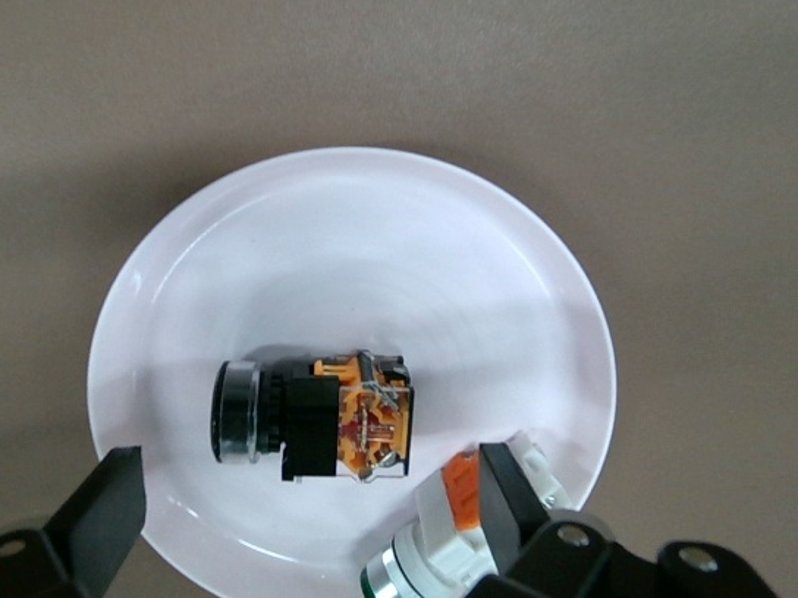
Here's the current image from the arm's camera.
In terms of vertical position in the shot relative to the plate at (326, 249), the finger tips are further down.
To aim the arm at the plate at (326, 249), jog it 0.1in right and 2.1in up.
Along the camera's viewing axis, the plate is 8.0in out.
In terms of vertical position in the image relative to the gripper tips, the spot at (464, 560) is further down.
